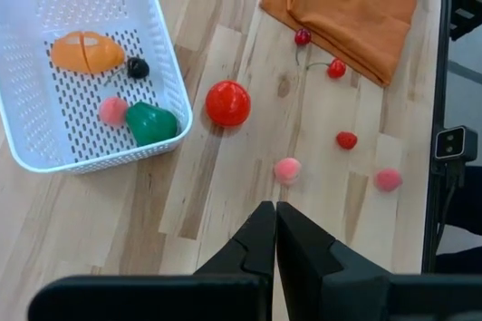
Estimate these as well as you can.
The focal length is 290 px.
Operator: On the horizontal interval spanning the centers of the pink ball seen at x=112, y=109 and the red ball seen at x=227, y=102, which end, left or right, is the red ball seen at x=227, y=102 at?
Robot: right
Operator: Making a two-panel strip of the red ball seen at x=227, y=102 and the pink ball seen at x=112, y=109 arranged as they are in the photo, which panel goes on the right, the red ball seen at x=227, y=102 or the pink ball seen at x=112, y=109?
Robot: the red ball
